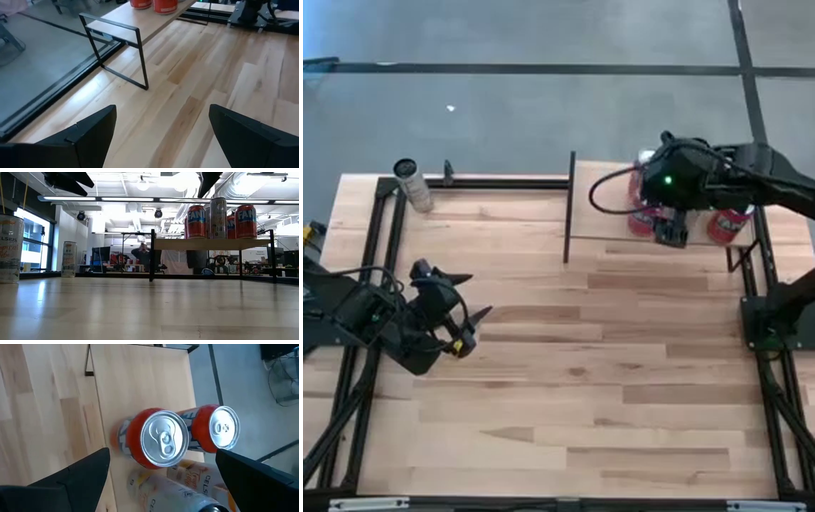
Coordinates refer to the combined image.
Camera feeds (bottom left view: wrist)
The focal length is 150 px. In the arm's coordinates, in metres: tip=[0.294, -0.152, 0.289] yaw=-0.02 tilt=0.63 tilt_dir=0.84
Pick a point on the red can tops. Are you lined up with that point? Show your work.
Red can tops: at (160, 439)
Going straight down, the gripper lands at: (149, 451)
Offset right in the picture ~ 0.012 m
Offset up in the picture ~ 0.011 m
Picture right, in the arm's axes = (cos(yaw), sin(yaw)) = (cos(-0.02), sin(-0.02)) = (1.000, -0.020)
Picture up, in the arm's axes = (-sin(yaw), cos(yaw)) = (0.020, 1.000)
Move = offset right * picture right + offset up * picture up = 0.012 * (1.000, -0.020) + 0.011 * (0.020, 1.000) = (0.012, 0.011) m
Target = tip + move = (0.294, -0.152) + (0.012, 0.011) = (0.306, -0.141) m
Distance to move = sqrt(0.012**2 + 0.011**2) = 0.016 m
Lined up (within 0.02 m)? 0.016 < 0.02, so yes
